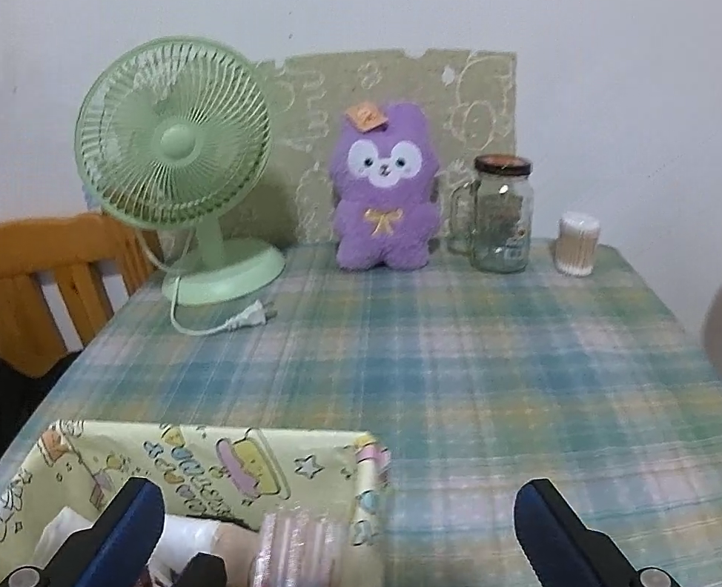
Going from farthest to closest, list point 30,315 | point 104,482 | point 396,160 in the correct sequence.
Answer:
point 30,315 → point 396,160 → point 104,482

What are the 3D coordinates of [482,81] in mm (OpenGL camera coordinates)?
(168, 296, -566)

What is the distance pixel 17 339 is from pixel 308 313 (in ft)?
2.380

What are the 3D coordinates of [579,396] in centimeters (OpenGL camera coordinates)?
(19.0, -8.3, -35.6)

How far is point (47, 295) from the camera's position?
0.745 m

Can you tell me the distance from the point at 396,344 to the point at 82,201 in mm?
588

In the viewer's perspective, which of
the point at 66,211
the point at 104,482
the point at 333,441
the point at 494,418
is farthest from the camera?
the point at 66,211

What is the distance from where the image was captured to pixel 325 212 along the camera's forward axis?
67.1cm

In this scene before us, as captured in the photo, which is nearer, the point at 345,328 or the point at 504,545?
the point at 504,545

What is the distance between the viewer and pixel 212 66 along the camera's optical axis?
411 mm

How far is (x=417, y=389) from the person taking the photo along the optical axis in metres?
0.381

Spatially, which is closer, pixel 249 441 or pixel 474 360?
pixel 249 441

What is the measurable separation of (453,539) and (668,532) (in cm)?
15.5

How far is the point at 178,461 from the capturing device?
0.218 metres

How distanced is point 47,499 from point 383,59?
0.605 meters

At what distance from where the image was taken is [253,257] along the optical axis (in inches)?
24.07

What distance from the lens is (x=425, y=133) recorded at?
57.4 centimetres

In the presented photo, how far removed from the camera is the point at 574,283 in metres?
0.534

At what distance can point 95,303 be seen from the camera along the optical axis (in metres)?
0.728

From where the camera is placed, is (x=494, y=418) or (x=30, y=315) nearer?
(x=494, y=418)

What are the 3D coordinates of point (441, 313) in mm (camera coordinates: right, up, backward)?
(87, -21, -489)

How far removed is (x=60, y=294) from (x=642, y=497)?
92.2cm

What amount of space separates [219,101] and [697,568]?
0.568m
